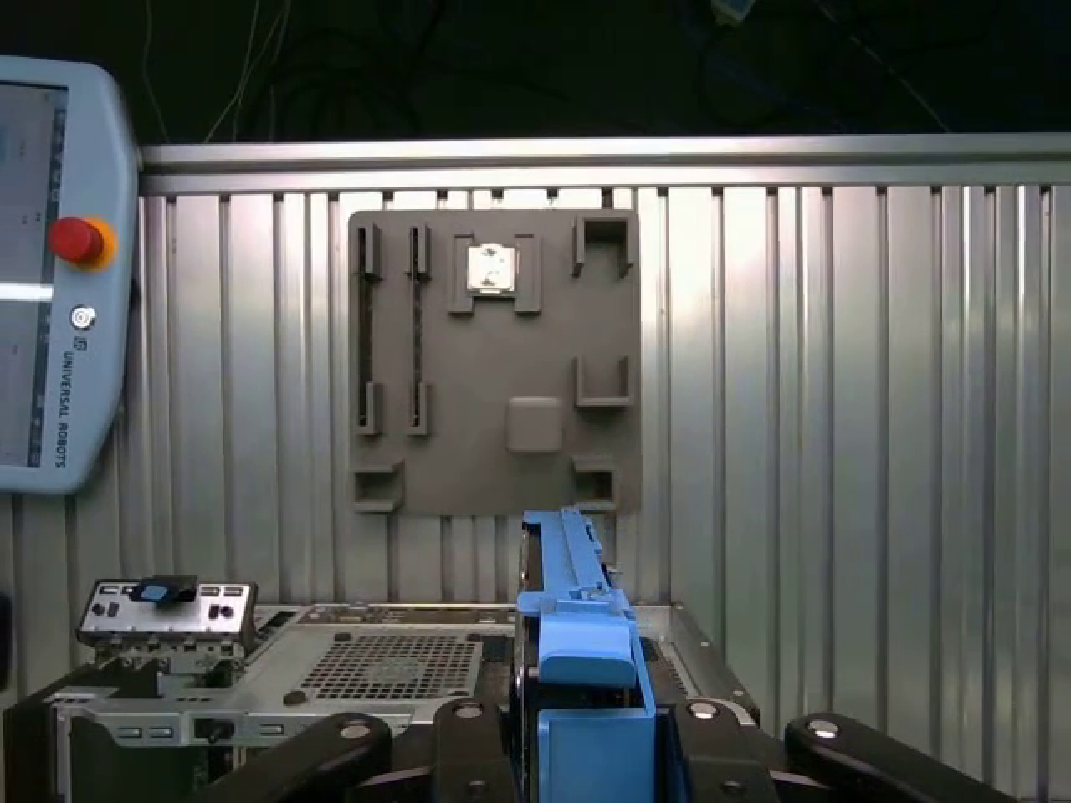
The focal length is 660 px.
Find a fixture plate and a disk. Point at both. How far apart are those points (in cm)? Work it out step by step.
Fixture plate: at (494, 358), depth: about 47.2 cm
Disk: at (578, 643), depth: about 12.1 cm
Offset across the image: about 8.8 cm
Depth offset = 47.2 - 12.1 = 35.1 cm
Total distance = sqrt(offset across the image^2 + depth offset^2) = sqrt(8.8^2 + 35.1^2) = 36.2 cm
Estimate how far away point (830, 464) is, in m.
0.483
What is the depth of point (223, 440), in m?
0.486
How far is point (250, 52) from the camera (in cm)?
132.6
